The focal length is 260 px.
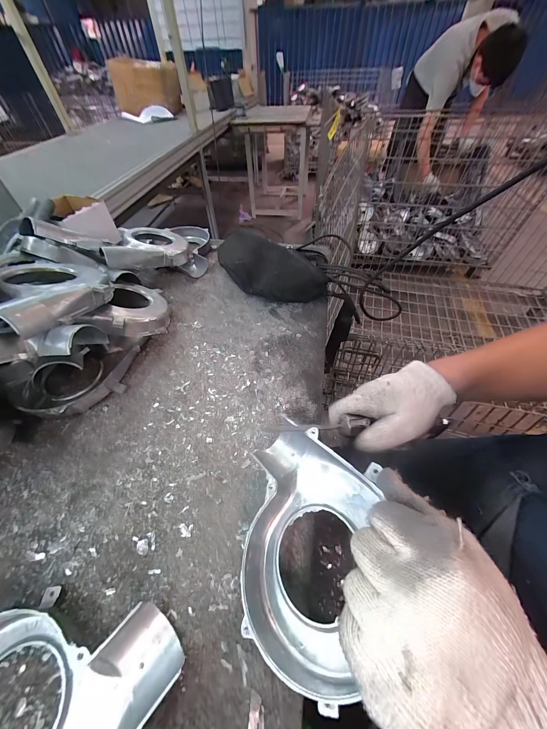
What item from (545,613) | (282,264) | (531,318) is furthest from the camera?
(531,318)

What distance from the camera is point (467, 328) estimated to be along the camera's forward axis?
130.0cm

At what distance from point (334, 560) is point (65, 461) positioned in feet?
1.25

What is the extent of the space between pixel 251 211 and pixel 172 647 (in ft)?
8.98

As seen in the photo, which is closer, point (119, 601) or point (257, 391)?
point (119, 601)

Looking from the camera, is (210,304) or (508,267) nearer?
(210,304)

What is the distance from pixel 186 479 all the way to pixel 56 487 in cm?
15.9

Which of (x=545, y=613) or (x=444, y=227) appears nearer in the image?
(x=545, y=613)

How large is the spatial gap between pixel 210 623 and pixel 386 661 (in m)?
0.17

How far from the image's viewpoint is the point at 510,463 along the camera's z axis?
0.976 feet

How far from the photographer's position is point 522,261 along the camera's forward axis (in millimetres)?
1370

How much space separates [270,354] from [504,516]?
34.2cm

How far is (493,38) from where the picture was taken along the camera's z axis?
4.028 ft

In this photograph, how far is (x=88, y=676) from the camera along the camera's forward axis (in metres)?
0.21

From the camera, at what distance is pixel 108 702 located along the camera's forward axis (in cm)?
20.2

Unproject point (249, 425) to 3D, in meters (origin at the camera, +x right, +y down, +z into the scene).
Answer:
(-0.035, 0.085, 0.358)

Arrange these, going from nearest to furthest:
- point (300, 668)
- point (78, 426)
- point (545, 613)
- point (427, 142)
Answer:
point (300, 668)
point (545, 613)
point (78, 426)
point (427, 142)

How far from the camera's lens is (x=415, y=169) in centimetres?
123.4

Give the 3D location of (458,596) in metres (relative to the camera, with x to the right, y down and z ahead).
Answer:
(0.096, 0.121, 0.134)

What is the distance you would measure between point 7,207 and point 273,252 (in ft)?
2.01

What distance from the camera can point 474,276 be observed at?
1546 mm

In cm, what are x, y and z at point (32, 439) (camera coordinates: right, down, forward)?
(-33.0, 10.2, 34.7)

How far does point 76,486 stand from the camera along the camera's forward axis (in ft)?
1.02
